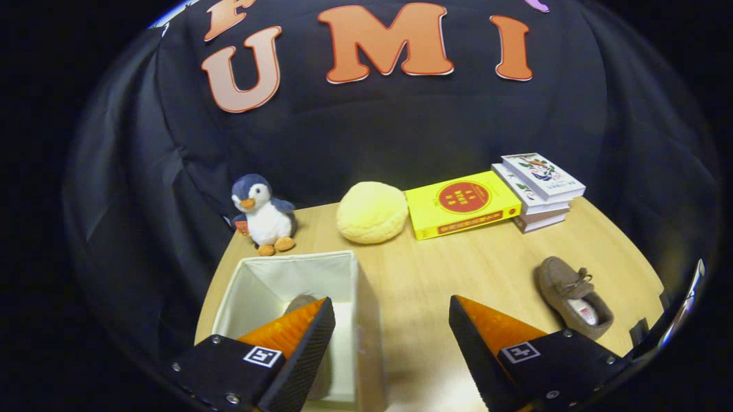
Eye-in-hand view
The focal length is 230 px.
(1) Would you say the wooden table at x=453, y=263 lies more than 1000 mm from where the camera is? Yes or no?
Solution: No
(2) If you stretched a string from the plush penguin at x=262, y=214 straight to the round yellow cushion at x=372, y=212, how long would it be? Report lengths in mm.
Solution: 268 mm
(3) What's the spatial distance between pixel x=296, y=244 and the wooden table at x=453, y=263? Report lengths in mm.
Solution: 385 mm
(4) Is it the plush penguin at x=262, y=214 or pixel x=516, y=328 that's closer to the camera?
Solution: Pixel x=516, y=328
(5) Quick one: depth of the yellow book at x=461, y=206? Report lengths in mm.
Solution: 500 mm
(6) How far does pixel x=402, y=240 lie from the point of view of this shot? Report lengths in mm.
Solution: 514 mm
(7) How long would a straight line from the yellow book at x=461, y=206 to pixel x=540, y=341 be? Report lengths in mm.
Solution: 473 mm
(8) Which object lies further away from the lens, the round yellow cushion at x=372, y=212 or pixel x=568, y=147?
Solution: Pixel x=568, y=147
